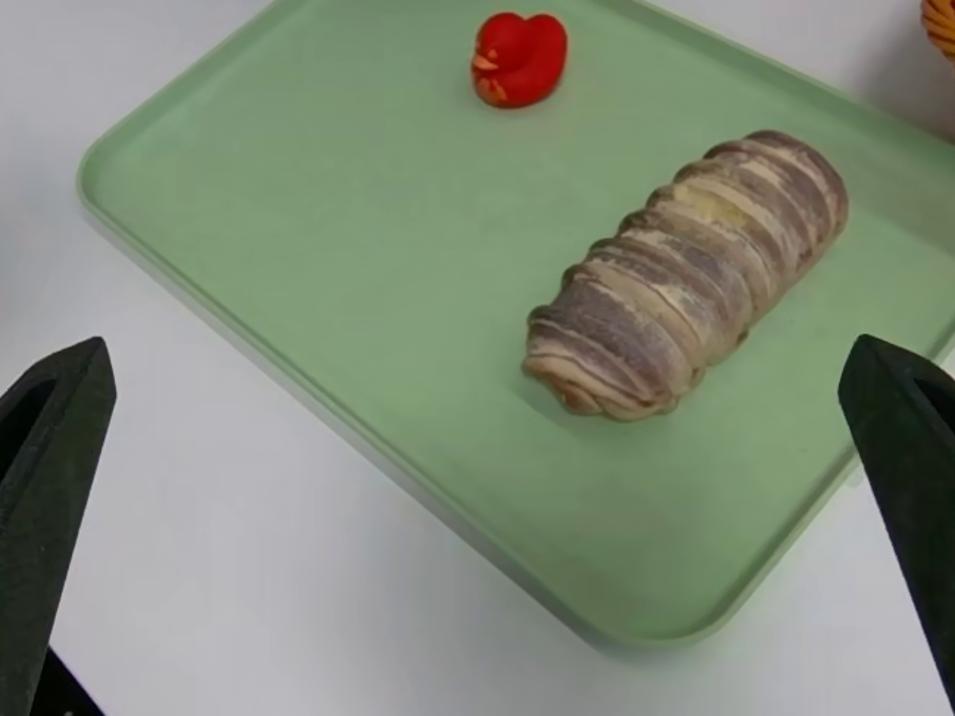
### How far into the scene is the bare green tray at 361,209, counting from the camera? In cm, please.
About 45.6 cm.

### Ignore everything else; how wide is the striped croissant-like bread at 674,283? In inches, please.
Maybe 2.6 in.

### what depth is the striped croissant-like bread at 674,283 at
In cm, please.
Depth: 35.9 cm.

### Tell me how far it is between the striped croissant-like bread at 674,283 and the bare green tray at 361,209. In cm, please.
Roughly 16.2 cm in a straight line.

